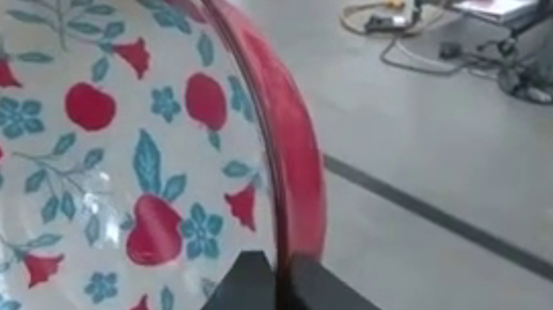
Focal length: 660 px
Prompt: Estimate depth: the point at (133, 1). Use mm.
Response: The depth is 159 millimeters.

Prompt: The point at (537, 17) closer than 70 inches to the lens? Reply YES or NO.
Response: NO

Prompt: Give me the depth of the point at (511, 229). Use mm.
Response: Estimated at 2180 millimeters.

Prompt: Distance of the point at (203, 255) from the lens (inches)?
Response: Roughly 6.3 inches from the viewpoint.

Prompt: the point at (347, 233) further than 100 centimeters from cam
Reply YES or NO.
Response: YES

